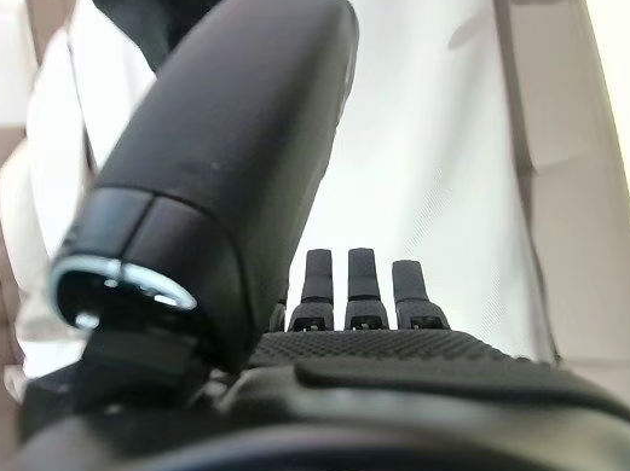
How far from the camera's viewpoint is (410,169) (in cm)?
40.4

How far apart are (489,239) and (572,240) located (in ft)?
0.380

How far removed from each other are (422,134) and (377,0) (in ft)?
0.522

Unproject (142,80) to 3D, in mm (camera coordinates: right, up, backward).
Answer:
(-305, 275, -643)

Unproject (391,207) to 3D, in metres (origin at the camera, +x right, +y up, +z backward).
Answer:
(0.085, 0.032, -0.407)

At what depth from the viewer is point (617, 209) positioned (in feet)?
1.425

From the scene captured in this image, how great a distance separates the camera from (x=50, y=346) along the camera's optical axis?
2.929ft

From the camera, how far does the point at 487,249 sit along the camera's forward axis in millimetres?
417

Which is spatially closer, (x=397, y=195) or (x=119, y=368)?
(x=119, y=368)

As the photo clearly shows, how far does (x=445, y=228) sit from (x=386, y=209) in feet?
0.223

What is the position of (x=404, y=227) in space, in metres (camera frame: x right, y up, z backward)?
(0.099, 0.009, -0.406)

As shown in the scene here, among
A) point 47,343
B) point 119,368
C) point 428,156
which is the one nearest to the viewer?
point 119,368

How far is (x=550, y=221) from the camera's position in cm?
45.5

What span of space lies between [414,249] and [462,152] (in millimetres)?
121

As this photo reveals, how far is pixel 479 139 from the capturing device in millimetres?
422

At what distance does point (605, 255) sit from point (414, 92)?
294mm

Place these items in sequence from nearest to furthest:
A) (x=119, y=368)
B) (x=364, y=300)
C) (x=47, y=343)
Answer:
1. (x=119, y=368)
2. (x=364, y=300)
3. (x=47, y=343)

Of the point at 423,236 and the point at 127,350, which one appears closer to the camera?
the point at 127,350

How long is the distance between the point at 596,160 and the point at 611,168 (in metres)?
0.019

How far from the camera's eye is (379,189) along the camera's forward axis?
41.0cm

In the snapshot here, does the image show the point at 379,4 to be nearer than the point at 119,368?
No

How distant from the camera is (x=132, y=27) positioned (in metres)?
0.437

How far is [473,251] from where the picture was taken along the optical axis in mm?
413
